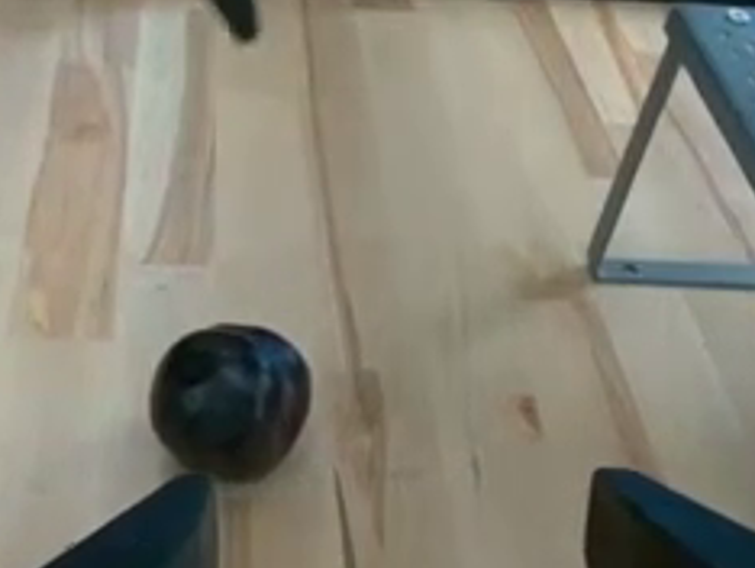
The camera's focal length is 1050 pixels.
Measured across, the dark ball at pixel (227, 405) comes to 0.056 metres.
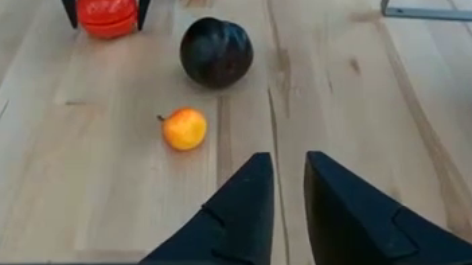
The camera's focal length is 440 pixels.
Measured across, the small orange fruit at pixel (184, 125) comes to 0.031 metres.
